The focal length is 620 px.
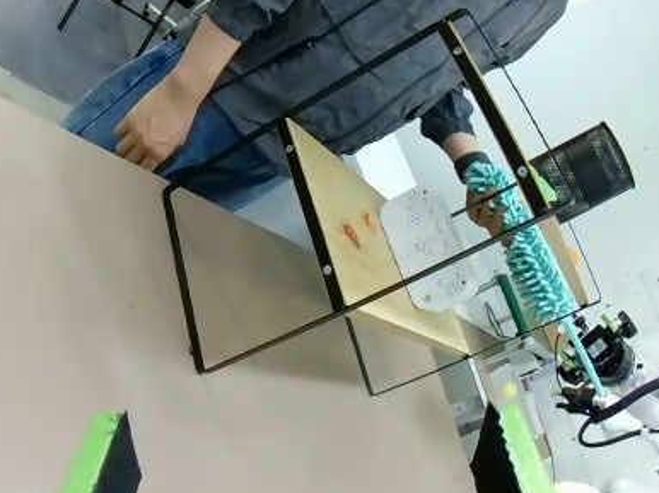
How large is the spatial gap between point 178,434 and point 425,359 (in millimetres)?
807

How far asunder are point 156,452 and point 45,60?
1604mm

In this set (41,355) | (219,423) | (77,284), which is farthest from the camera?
(219,423)

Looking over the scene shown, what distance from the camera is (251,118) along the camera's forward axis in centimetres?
77.3

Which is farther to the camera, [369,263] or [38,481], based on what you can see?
[369,263]

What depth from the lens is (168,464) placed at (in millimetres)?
464

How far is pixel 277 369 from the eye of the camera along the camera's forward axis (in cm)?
68.9

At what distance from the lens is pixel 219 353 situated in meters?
0.599

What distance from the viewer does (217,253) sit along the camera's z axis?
0.688 metres

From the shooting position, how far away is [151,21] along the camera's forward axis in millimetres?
2362

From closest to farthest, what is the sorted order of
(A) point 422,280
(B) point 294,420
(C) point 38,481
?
(C) point 38,481, (B) point 294,420, (A) point 422,280

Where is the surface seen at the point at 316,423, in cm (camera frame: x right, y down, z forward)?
(-1.2, 20.9, 71.0)

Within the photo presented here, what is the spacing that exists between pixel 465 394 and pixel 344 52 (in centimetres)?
162.4

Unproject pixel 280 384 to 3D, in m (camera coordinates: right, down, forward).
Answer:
(-0.053, 0.155, 0.679)

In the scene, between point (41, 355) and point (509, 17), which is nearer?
point (41, 355)

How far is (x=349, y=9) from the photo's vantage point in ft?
2.209

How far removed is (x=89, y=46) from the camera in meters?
1.936

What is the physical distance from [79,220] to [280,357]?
0.302 m

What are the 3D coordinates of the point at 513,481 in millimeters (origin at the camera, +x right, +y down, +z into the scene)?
(37, 45, 111)

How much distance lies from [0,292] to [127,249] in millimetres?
163

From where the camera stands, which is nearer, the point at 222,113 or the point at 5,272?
the point at 5,272

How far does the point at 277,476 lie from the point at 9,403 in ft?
1.020

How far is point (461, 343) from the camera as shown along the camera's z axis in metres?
0.814
